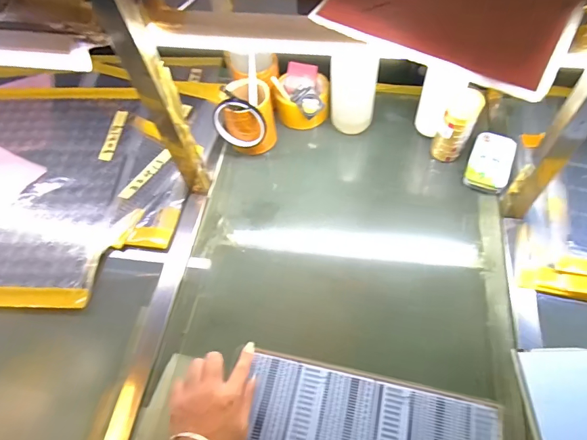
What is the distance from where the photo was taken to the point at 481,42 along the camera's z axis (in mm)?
522

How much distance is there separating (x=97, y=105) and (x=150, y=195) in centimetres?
25.4

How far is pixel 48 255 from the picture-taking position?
0.60 metres

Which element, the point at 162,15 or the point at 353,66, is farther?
the point at 353,66

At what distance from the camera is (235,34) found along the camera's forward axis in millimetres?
553

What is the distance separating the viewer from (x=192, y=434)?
0.42m

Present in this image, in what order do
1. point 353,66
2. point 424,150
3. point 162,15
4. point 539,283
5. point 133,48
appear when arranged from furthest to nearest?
point 424,150, point 353,66, point 539,283, point 162,15, point 133,48

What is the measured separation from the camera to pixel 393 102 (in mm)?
723

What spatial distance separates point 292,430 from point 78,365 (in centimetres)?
32.8

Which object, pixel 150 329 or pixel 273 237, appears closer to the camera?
pixel 150 329

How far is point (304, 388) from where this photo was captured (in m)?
0.50

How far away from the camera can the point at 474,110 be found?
57.0cm

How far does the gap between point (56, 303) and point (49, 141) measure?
32.1 cm

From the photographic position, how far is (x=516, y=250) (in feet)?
1.87

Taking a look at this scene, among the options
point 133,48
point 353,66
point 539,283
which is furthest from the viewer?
point 353,66

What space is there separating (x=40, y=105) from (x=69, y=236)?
328 mm

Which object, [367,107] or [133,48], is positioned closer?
[133,48]

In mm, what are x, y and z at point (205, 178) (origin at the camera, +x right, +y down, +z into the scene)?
(-141, -67, 648)

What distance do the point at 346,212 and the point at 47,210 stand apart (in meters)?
0.47

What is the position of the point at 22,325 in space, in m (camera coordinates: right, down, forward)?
(-0.380, 0.149, 0.577)

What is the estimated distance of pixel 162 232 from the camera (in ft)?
2.03

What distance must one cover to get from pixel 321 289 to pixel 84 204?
0.40 metres

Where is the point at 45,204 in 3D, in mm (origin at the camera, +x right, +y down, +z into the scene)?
(-387, -24, 639)
